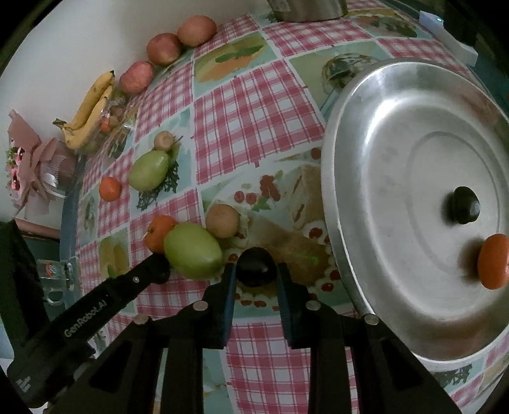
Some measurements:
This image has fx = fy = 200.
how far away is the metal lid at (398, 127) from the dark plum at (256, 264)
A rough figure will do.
15 centimeters.
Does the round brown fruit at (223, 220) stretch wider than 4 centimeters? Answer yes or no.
No.
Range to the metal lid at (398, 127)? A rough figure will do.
11 centimeters.
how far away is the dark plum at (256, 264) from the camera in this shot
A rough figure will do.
12 centimeters.
